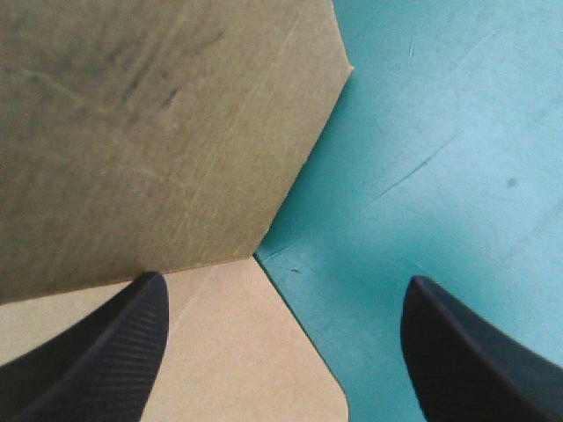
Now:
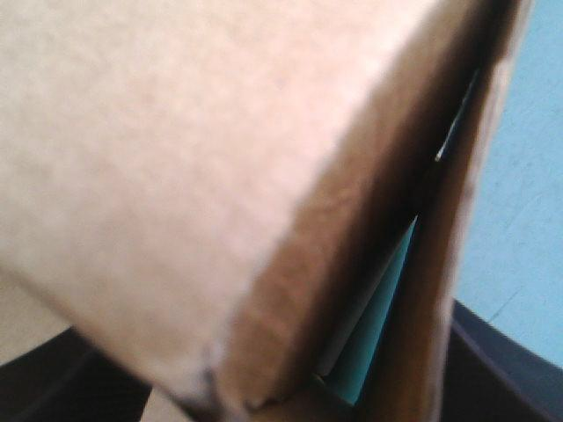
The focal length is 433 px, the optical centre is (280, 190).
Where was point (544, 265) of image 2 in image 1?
[485, 114]
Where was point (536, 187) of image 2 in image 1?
[497, 20]
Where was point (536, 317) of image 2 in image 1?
[464, 169]
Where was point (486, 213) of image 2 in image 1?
[433, 53]
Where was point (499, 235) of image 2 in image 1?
[442, 79]
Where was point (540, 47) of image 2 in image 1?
out of view
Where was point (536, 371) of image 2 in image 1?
on the gripper
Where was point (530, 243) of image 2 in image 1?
[476, 89]
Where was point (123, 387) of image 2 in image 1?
on the gripper
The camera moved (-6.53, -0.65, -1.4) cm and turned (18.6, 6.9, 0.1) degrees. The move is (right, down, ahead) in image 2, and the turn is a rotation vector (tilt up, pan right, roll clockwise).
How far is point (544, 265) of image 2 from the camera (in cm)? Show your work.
Match in image 1: (485, 114)
Lens distortion: small
Without the rotation = (485, 114) rotated by (-18.6, -6.9, -0.1) degrees = (423, 256)
Parallax in x = 423 − 544 = -121 px
Pixels from centre = 423 − 280 = 143 px
Depth = (focal length × move right − pixels from centre × move ahead) ÷ parallax = (433 × (-6.53) − 143 × (-1.4)) ÷ (-121) = (-2827.49 − (-200.2)) ÷ (-121) = -2627.29 ÷ (-121) = 21.7 cm
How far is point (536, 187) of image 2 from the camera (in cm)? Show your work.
Match in image 1: (497, 20)
Lens distortion: small
Without the rotation = (497, 20) rotated by (-18.6, -6.9, -0.1) degrees = (423, 173)
Parallax in x = 423 − 536 = -113 px
Pixels from centre = 423 − 280 = 143 px
Depth = (focal length × move right − pixels from centre × move ahead) ÷ parallax = (433 × (-6.53) − 143 × (-1.4)) ÷ (-113) = (-2827.49 − (-200.2)) ÷ (-113) = -2627.29 ÷ (-113) = 23.3 cm
